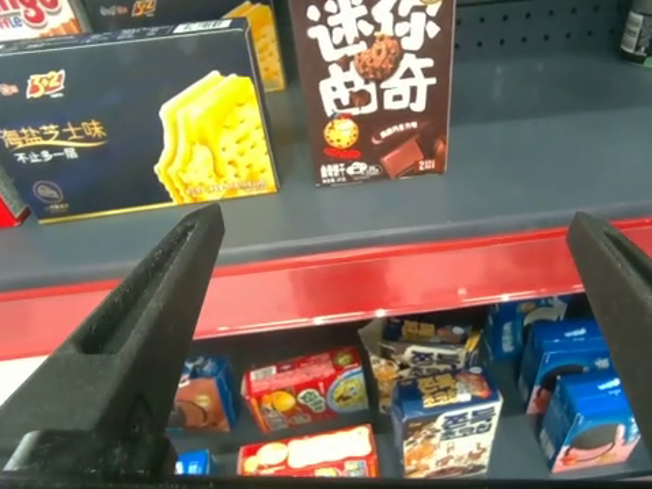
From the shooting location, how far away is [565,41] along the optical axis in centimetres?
44.6

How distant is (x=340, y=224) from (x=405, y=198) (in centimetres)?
4.7

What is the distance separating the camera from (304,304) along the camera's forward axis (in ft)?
0.867

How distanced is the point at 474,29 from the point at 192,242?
443 millimetres

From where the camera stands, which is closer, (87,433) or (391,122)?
(87,433)

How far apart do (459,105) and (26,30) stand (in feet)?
1.224

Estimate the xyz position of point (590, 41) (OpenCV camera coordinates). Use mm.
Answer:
(276, -212, 442)

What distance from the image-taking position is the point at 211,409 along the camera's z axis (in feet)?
1.976

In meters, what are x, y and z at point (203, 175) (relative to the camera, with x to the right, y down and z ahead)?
(-0.078, -0.044, 0.292)

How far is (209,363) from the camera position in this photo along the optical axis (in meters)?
0.595

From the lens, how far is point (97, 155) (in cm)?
28.2

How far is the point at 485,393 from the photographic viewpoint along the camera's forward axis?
0.445 metres

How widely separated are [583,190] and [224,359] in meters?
0.485

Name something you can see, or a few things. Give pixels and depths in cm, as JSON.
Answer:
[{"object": "dark cracker box", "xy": [129, 122], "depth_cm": 26.9}, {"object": "brown cookie box", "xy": [374, 82], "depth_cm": 25.7}]

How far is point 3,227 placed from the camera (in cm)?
31.6

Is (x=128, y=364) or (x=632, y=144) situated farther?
(x=632, y=144)

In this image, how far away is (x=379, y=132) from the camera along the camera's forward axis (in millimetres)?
276
